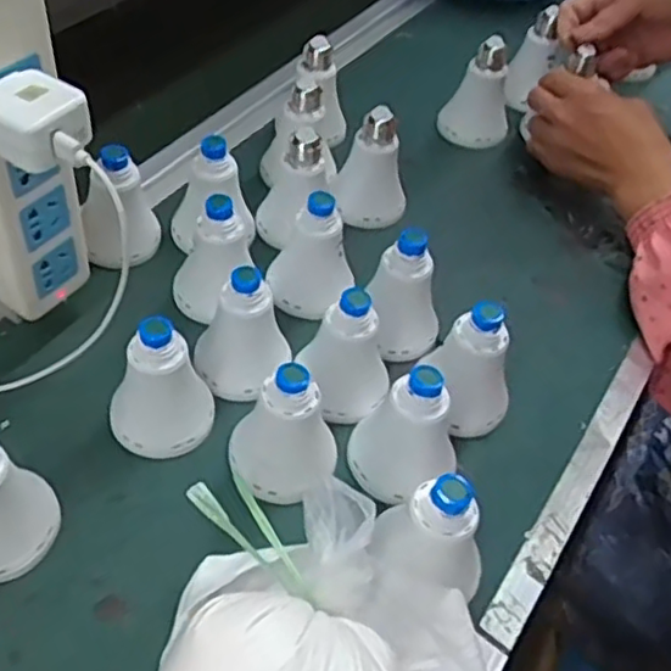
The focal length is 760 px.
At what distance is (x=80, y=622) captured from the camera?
399 millimetres

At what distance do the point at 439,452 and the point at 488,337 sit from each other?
0.075m

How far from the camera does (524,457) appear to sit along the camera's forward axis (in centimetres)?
50.4

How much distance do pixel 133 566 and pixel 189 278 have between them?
204 mm

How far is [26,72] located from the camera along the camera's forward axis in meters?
0.358

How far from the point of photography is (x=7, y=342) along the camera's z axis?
509mm

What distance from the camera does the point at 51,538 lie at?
417 millimetres

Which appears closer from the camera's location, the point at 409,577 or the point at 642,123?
the point at 409,577

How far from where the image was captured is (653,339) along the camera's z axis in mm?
563

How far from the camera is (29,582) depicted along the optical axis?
40.7 cm

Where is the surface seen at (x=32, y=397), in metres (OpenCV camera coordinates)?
(-0.195, 0.040, 0.479)

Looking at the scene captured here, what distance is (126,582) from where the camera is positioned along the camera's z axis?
41.1 centimetres

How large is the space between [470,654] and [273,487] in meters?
0.136

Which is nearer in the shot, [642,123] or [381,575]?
[381,575]

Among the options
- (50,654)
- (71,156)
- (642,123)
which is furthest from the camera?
(642,123)

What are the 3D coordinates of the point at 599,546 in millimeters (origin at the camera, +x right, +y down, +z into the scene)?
(225, 180, 679)

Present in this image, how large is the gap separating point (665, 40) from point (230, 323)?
49.3cm

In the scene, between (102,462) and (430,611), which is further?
(102,462)

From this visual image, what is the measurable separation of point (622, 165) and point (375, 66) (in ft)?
0.929

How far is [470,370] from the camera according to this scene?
494 mm

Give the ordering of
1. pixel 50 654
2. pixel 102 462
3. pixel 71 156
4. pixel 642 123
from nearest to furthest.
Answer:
pixel 71 156 < pixel 50 654 < pixel 102 462 < pixel 642 123

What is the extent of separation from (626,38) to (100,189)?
496 mm

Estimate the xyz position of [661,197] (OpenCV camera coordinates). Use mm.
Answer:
(244, -104, 587)
